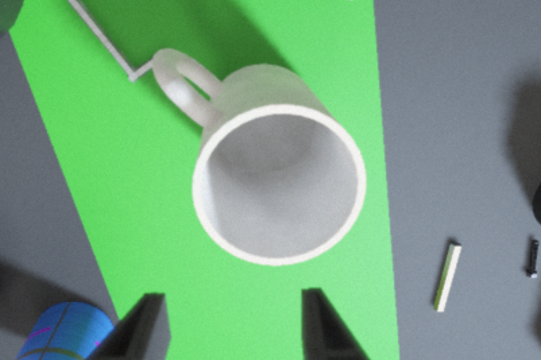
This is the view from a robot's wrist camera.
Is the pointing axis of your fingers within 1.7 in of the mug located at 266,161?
Yep.

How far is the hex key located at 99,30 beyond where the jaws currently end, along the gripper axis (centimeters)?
17.9 cm.

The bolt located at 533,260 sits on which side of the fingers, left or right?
Right.

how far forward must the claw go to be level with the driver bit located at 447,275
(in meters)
0.191 m.

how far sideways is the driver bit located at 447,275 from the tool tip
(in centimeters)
Right: 14.1 cm.

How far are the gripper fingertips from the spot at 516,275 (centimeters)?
31.7 cm.

